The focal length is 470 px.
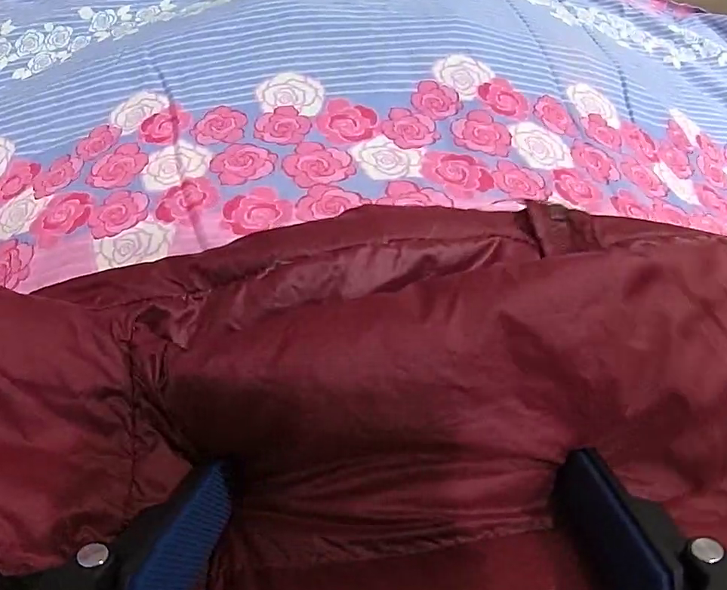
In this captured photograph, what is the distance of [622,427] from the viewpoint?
102 millimetres

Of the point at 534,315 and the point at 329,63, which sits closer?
the point at 534,315

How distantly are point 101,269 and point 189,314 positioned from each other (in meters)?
0.08

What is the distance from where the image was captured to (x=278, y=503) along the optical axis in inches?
3.95

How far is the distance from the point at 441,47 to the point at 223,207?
7.06 inches

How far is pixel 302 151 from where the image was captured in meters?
0.22

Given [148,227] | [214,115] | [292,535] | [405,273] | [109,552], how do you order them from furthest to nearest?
[214,115] → [148,227] → [405,273] → [292,535] → [109,552]

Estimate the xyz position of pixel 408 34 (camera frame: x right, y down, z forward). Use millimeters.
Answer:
(27, -172, 272)

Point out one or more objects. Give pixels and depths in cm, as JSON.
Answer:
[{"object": "rose-print quilt", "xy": [321, 62], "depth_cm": 25.5}]

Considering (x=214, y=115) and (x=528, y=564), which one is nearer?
(x=528, y=564)

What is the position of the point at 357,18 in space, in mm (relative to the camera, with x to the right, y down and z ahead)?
(-7, -188, 278)

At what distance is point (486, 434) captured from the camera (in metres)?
0.10

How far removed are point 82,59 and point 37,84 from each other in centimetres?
3.8

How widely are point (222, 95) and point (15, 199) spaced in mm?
128

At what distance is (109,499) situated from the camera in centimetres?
9.8

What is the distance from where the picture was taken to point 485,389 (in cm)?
10.1

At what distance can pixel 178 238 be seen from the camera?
0.595ft

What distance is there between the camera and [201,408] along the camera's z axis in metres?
0.10
